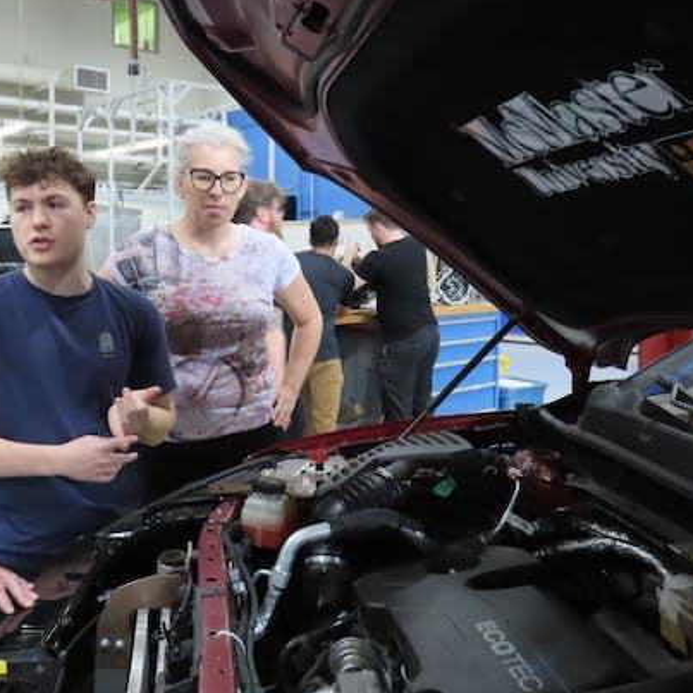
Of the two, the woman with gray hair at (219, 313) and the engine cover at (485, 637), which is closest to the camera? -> engine cover
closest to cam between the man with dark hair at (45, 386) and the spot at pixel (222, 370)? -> man with dark hair at (45, 386)
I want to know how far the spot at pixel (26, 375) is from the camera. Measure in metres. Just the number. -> 1.51
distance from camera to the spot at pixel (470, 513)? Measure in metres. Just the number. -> 1.36
